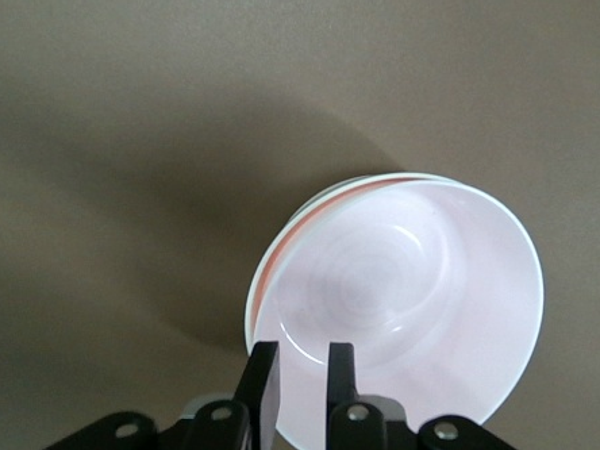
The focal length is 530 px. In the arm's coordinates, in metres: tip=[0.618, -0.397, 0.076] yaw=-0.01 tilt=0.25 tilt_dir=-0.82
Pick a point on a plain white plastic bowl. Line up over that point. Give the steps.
Plain white plastic bowl: pixel (411, 268)
Where the gripper would land: (286, 285)
Error right in the picture: about 0.057 m
Error up in the picture: about 0.000 m
Picture right, in the arm's axes = (cos(yaw), sin(yaw)) = (cos(-0.01), sin(-0.01)) = (1.000, -0.010)
Picture up, in the arm's axes = (-sin(yaw), cos(yaw)) = (0.010, 1.000)
Move = error right * picture right + error up * picture up = 0.057 * (1.000, -0.010) + 0.000 * (0.010, 1.000) = (0.057, -0.001) m
New position = tip + move = (0.618, -0.397) + (0.057, -0.001) = (0.675, -0.398) m
Distance to move = sqrt(0.057^2 + (-0.001)^2) = 0.057 m
Lined up before the move (within 0.02 m)? 0.057 >= 0.02, so no
